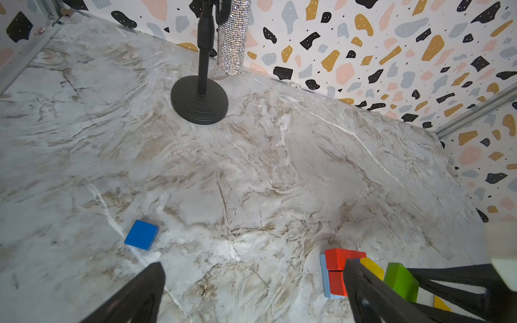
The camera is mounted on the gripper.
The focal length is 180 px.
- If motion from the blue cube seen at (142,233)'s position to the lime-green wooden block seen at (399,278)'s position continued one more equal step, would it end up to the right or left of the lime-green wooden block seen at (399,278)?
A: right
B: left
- A
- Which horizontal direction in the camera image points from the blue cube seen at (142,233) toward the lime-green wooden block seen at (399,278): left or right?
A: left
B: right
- B
